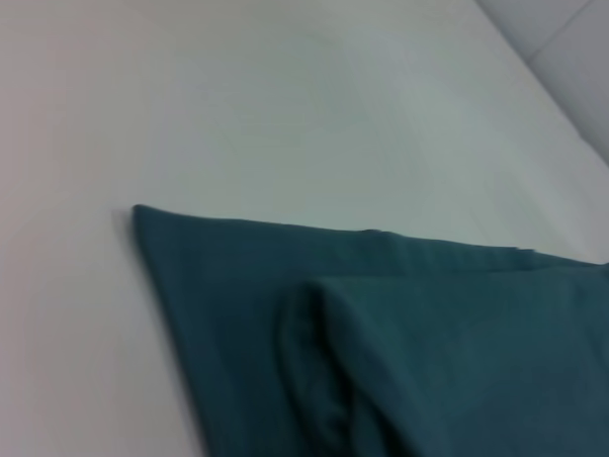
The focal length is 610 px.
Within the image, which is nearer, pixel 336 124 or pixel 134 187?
pixel 134 187

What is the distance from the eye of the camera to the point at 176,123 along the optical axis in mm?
353

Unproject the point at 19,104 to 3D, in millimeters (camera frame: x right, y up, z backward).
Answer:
(-133, 58, -290)

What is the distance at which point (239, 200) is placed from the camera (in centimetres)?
34.2

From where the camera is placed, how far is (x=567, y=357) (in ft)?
1.448

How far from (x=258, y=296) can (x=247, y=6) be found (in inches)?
12.34

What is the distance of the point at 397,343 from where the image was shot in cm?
31.6

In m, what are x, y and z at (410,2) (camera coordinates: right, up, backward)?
(0.146, 0.314, -0.863)

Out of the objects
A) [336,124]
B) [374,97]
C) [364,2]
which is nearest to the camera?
[336,124]

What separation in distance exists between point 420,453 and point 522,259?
27.8 centimetres

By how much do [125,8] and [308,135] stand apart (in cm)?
14.5

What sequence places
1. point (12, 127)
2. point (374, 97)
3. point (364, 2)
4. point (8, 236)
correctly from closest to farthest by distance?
point (8, 236)
point (12, 127)
point (374, 97)
point (364, 2)

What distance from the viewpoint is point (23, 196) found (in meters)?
0.258

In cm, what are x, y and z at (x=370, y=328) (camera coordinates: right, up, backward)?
(3.2, -4.9, -29.9)

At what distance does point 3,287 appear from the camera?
22.6cm

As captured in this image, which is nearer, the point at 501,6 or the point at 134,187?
the point at 134,187

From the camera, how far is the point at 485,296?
42.2 cm

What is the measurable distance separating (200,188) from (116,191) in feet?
0.165

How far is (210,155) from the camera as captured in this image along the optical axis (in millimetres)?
353

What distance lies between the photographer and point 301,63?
0.512 metres

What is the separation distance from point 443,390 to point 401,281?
0.068 meters

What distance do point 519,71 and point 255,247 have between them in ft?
2.730

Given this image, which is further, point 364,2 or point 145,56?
point 364,2
